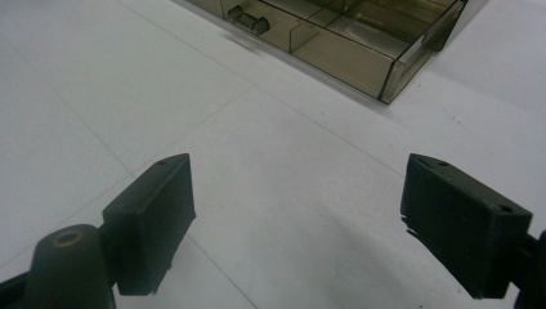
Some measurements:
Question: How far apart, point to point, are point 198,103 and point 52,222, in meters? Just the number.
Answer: 0.099

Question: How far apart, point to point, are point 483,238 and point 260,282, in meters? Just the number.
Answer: 0.082

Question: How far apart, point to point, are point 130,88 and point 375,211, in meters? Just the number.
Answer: 0.171

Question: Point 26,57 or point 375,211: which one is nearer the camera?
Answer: point 375,211

